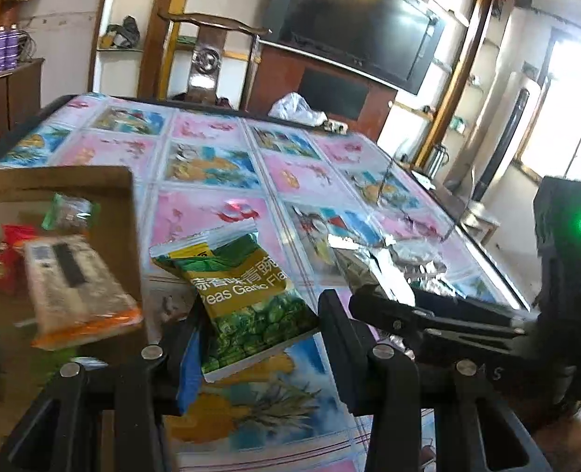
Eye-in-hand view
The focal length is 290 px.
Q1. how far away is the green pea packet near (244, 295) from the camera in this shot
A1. 0.104 m.

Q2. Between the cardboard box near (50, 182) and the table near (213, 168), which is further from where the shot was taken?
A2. The table.

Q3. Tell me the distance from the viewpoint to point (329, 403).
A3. 0.176 m.

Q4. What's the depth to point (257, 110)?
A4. 1.591 m.

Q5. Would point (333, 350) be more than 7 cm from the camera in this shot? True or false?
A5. True.

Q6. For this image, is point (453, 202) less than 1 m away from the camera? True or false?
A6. False.

